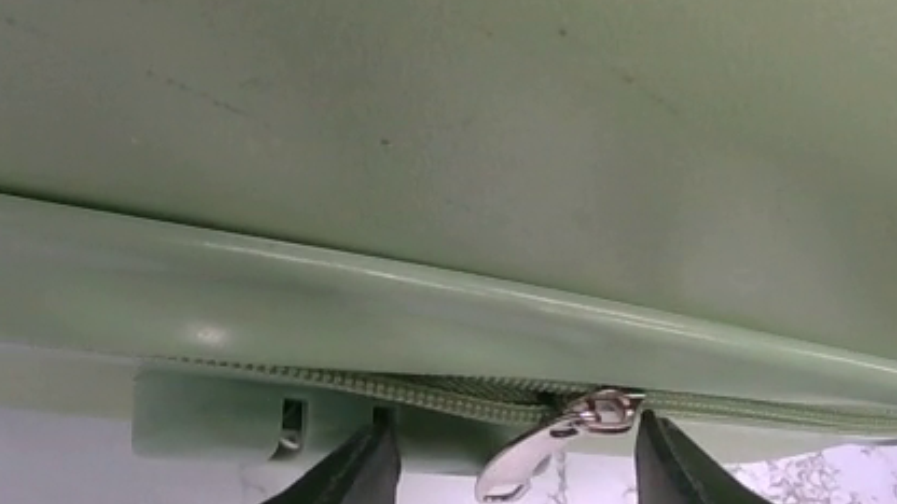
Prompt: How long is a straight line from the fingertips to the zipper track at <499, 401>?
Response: roughly 0.012 m

